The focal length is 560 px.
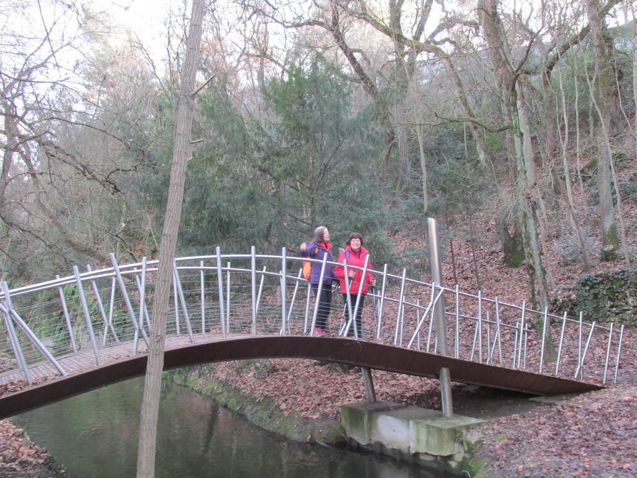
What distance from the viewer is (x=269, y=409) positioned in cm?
1212

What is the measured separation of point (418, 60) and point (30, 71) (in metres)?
11.6

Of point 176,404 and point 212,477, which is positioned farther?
point 176,404

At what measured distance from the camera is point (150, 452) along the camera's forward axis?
442 cm

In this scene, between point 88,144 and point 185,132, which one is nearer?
point 185,132

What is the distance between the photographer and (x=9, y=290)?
4926 mm

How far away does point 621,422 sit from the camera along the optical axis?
742cm

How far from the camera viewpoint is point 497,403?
1030 centimetres

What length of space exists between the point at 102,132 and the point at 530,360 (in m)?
9.58

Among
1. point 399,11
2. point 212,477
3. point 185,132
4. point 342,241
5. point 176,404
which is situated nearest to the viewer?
point 185,132

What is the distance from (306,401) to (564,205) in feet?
39.4

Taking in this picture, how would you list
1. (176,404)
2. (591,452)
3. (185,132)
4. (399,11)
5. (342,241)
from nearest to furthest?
(185,132) → (591,452) → (342,241) → (176,404) → (399,11)

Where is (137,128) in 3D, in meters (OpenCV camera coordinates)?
(-3.78, -2.31, 11.68)

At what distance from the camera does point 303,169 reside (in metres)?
12.0

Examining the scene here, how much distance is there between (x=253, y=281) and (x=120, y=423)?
7728 millimetres

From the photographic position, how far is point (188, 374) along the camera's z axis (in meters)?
16.5

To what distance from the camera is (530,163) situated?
1242 centimetres

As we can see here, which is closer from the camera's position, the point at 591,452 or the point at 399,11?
the point at 591,452

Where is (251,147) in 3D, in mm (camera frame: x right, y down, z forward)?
(-1424, -1922, 11781)

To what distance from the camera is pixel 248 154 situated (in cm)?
1173

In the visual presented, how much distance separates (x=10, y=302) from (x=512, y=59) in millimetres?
13609

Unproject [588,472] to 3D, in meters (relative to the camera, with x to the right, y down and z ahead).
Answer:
(2.91, 2.52, 6.04)

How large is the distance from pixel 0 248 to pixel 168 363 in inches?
248
